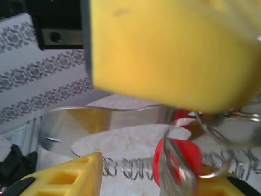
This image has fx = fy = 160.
in the picture how much farther away the spot at pixel (10, 97) is than the spot at pixel (13, 150) -> 9 inches
Quick one: depth of the spot at pixel (73, 69)? -> 27 inches
What depth does the camera see the spot at pixel (41, 157) at? -> 22 inches
How far from the spot at pixel (73, 69) is the spot at pixel (77, 176)? -> 26 inches
